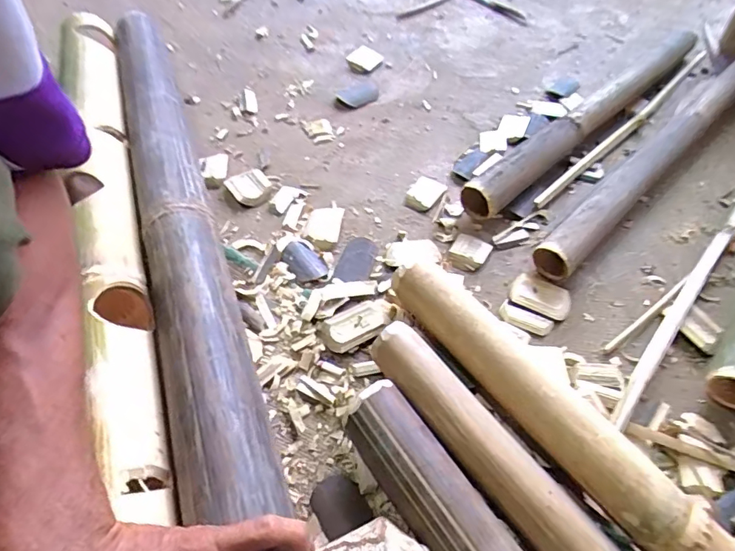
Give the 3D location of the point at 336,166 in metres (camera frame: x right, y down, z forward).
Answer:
(-0.039, -0.149, 0.658)

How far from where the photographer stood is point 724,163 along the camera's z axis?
2.100 ft

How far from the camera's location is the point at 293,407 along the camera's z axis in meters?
0.459

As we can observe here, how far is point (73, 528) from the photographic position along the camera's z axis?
265mm

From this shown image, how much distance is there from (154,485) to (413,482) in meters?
0.177

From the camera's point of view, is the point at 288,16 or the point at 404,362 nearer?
the point at 404,362

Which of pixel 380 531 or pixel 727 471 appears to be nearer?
pixel 380 531

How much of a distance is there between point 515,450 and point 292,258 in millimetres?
319

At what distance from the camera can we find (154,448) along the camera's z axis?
0.355 metres

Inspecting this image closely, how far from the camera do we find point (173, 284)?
42.6 cm

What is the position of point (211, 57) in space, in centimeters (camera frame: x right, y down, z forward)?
(-25.0, -35.8, 81.5)

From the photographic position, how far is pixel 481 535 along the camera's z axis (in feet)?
1.095

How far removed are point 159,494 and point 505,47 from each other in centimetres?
82.3

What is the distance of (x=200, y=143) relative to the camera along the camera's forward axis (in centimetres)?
68.2

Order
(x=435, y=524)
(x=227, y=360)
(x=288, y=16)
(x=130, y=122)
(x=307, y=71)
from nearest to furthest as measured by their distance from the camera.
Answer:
(x=435, y=524)
(x=227, y=360)
(x=130, y=122)
(x=307, y=71)
(x=288, y=16)

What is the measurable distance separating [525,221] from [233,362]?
38.4 cm

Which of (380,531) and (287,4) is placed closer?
(380,531)

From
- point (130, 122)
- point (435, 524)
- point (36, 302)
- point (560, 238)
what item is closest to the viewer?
point (36, 302)

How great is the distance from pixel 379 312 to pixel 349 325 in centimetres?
3.9

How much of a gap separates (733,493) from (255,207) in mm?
589

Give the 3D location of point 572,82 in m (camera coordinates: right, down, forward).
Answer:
(0.347, -0.328, 0.756)

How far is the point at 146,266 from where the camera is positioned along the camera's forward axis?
46.3 centimetres

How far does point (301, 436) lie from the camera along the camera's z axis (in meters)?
0.446
